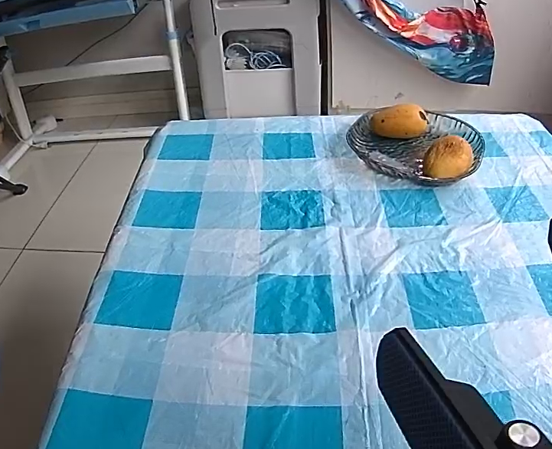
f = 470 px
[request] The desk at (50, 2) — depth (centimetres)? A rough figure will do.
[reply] 100
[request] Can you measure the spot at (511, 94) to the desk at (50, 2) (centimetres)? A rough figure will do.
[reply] 136
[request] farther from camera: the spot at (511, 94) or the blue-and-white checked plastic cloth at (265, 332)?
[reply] spot at (511, 94)
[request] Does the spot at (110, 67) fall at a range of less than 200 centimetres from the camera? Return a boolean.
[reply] true
